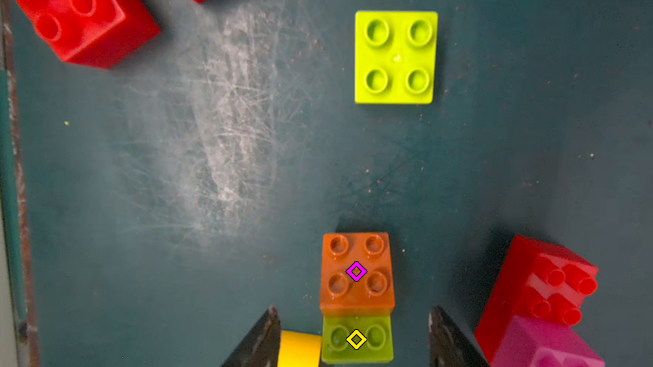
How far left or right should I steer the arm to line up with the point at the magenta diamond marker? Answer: Right 5 mm.
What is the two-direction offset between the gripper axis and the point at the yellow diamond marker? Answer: Right 4 mm, down 16 mm.
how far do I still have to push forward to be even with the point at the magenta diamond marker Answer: Approximately 22 mm.
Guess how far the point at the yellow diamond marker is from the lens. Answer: Approximately 107 mm.
